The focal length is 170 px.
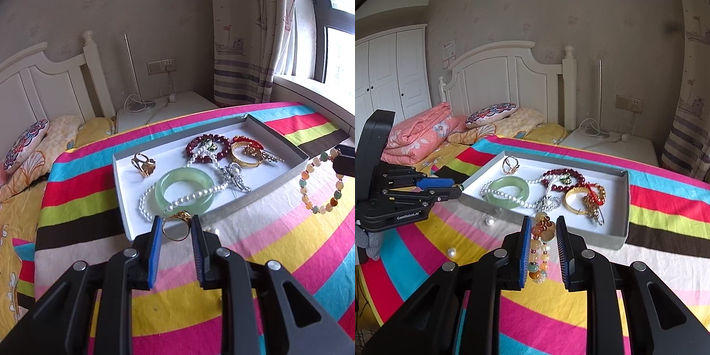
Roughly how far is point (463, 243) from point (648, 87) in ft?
3.690

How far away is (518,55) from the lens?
97.5 cm

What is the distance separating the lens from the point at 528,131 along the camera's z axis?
3.291 feet

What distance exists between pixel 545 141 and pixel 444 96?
1.479 meters

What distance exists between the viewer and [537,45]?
2.976 feet

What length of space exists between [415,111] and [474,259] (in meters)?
2.323

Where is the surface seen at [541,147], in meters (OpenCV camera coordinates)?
(0.025, -0.085, 0.479)

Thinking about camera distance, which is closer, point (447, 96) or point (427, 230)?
point (427, 230)

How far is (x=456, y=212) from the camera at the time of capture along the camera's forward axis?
0.937 ft

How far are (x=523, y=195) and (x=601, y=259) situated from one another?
22.3 cm

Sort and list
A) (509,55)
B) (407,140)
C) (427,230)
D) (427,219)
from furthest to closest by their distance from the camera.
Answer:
(509,55)
(407,140)
(427,219)
(427,230)

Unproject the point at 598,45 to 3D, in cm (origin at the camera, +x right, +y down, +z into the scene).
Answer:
(38.4, -81.0, 72.9)

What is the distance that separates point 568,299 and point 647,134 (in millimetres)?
1072

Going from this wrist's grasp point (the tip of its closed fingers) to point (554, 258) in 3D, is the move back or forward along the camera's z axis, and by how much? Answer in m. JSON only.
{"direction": "forward", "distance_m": 0.072}

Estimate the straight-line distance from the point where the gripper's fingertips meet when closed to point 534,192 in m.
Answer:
0.187

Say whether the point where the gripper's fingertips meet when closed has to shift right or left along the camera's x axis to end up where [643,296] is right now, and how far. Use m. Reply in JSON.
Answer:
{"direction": "right", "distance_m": 0.032}

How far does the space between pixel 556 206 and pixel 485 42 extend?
1519mm

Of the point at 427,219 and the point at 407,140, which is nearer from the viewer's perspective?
the point at 427,219

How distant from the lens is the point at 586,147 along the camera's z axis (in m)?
0.777

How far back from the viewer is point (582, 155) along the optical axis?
0.421m

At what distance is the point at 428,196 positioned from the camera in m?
0.165

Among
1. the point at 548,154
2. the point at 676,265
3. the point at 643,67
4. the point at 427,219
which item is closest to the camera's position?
the point at 676,265

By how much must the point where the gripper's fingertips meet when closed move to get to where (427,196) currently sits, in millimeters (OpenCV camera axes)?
(-129, -18, 36)

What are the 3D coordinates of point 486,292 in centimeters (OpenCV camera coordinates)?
(-1.8, 4.2, 5.0)

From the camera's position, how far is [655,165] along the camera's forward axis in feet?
2.048

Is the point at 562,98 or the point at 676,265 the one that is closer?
the point at 676,265

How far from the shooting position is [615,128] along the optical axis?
0.961 m
